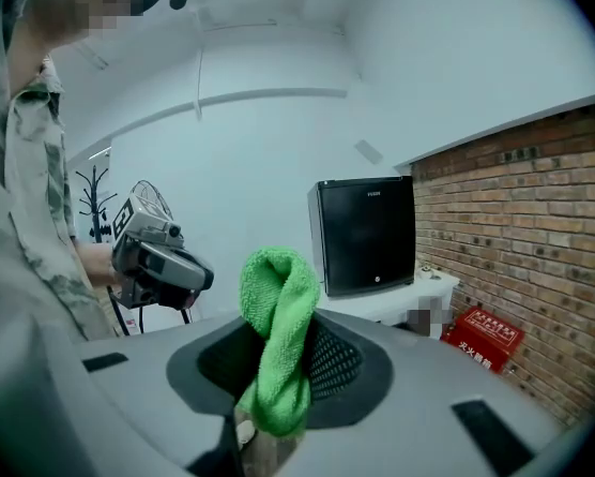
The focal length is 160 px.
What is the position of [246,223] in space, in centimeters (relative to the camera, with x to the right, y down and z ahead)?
(-37.5, -11.1, 115.0)

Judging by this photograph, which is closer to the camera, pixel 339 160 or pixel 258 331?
pixel 258 331

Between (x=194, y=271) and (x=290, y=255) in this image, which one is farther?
(x=194, y=271)

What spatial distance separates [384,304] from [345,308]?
0.163m

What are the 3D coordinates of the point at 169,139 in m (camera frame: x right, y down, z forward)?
(-1.061, -0.829, 0.980)

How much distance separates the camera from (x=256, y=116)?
1070mm

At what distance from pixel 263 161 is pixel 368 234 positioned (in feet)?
3.035

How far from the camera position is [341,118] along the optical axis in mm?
1167

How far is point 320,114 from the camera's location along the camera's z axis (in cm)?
114.0

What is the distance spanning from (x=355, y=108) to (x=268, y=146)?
0.823m

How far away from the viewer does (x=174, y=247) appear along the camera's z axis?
0.209 metres

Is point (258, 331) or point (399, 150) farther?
point (399, 150)

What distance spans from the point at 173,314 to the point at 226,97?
1.948 metres

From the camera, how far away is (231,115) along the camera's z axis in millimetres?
1038

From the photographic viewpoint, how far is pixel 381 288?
0.672 metres

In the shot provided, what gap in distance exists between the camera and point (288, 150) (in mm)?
1141

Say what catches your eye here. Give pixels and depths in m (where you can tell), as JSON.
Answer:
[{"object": "cloth", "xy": [278, 331]}, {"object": "fridge", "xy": [363, 233], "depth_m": 0.616}]

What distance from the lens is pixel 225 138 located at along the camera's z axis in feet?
3.470
